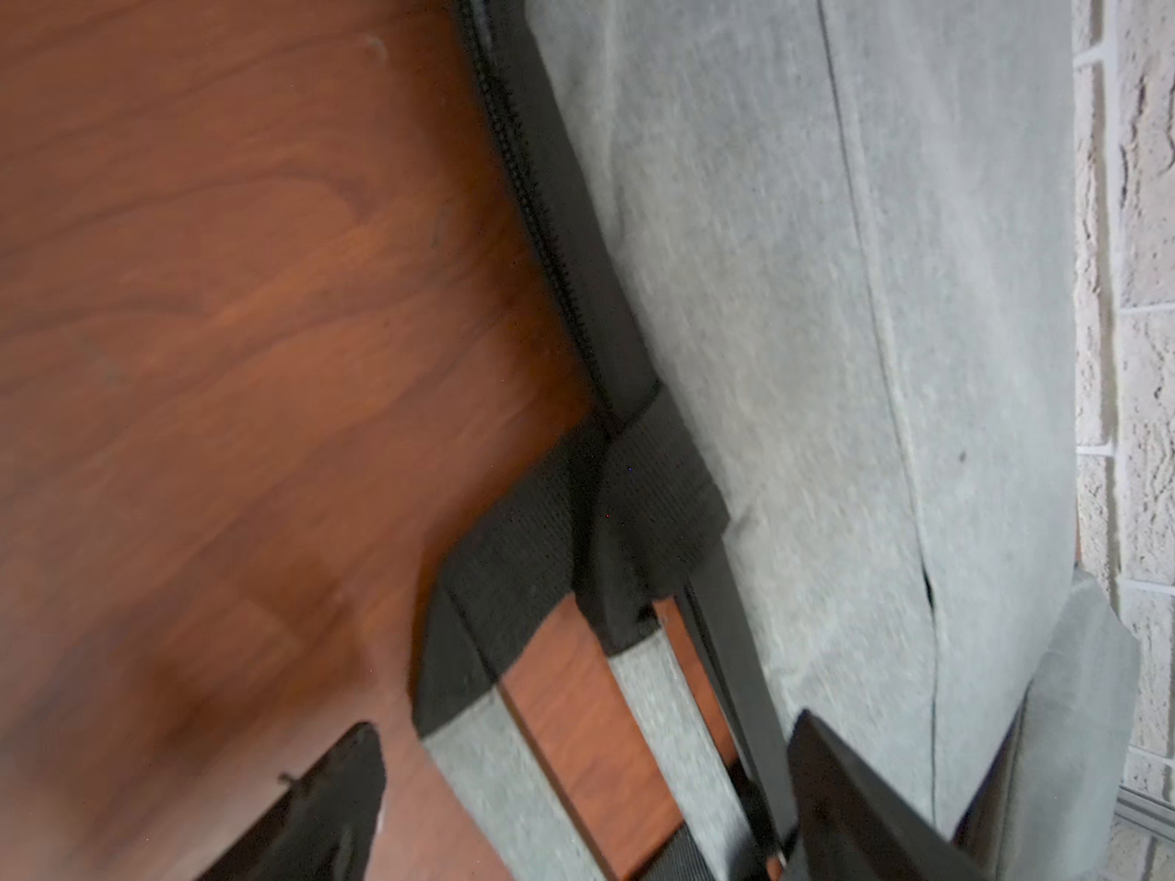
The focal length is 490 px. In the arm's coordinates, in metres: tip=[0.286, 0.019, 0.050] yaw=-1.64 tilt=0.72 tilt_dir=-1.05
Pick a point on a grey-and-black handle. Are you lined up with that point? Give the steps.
Grey-and-black handle: at (492, 769)
Going straight down, the gripper lands at: (507, 649)
Offset right in the picture: about -0.004 m
Offset up in the picture: about -0.030 m
Picture right, in the arm's axes = (cos(yaw), sin(yaw)) = (cos(-1.64), sin(-1.64)) = (-0.069, -0.998)
Picture up, in the arm's axes = (-sin(yaw), cos(yaw)) = (0.998, -0.069)
Move = offset right * picture right + offset up * picture up = -0.004 * (-0.069, -0.998) + (-0.030) * (0.998, -0.069) = (-0.030, 0.006) m
Goal = tip + move = (0.286, 0.019) + (-0.030, 0.006) = (0.256, 0.025) m
Distance to move = sqrt((-0.030)^2 + 0.006^2) = 0.031 m
Lined up (within 0.02 m)? 0.031 >= 0.02, so no
